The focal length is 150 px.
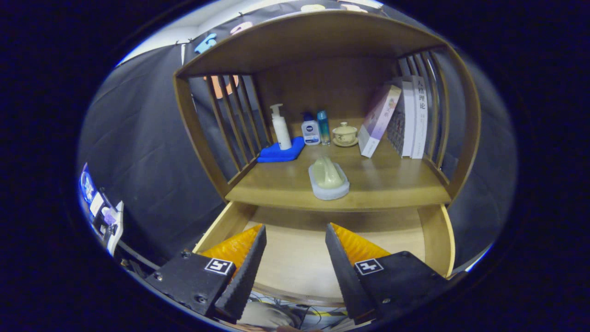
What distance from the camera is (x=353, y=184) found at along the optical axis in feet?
0.99

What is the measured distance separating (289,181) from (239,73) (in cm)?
45.0

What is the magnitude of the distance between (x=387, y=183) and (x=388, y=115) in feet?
0.61

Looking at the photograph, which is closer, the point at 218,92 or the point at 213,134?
the point at 218,92

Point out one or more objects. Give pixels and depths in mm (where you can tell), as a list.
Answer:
- soap dish (328, 179): 277 mm
- tabletop (392, 185): 266 mm
- pulled-out drawer (435, 230)

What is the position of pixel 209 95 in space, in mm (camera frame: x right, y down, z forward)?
(-245, -228, 304)

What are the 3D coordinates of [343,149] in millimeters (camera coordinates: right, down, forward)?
(145, -69, 468)

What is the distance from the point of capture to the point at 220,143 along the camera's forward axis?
1072 mm

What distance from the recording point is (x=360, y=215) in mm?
346

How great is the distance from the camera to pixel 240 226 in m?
0.36

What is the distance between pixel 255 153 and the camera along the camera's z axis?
1.632 feet

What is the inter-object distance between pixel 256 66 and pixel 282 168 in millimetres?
396

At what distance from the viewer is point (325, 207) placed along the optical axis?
0.867 ft

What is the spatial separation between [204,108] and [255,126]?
28.89 inches

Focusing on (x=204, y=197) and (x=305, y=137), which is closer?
(x=305, y=137)

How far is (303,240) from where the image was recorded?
31.7cm

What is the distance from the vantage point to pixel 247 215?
0.40 metres

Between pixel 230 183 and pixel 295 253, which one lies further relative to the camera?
pixel 230 183
